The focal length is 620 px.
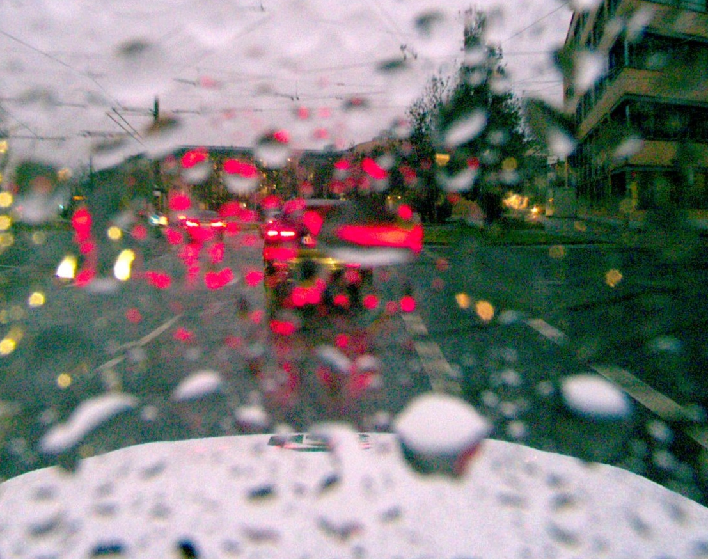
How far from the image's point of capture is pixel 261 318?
957cm

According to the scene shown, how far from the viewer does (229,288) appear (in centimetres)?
948

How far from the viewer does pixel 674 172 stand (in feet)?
109

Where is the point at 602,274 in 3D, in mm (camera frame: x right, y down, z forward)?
(4978, -177, 13147)

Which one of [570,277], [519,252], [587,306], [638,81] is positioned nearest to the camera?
[587,306]

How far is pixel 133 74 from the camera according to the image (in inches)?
704

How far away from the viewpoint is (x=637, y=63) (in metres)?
30.8

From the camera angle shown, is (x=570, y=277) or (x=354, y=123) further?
(x=570, y=277)

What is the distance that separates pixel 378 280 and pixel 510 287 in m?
2.73

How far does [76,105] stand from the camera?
23.1m

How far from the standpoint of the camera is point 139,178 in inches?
1330

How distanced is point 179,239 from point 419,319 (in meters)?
28.7

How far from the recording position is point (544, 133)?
2947 cm

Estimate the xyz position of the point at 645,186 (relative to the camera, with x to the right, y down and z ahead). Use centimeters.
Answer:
(1452, -478, 3215)

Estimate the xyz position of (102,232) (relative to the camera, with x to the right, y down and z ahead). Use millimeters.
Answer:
(-14121, -2615, 33422)

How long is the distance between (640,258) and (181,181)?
25110mm

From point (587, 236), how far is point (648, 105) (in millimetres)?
9732

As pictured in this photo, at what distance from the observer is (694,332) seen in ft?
24.0

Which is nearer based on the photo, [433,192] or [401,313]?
[401,313]

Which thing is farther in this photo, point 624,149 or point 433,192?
point 433,192

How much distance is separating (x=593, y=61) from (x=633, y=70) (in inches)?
552

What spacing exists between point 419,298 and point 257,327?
98.4 inches

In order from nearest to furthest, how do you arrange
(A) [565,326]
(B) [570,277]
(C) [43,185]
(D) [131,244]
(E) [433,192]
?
(A) [565,326] → (B) [570,277] → (C) [43,185] → (D) [131,244] → (E) [433,192]
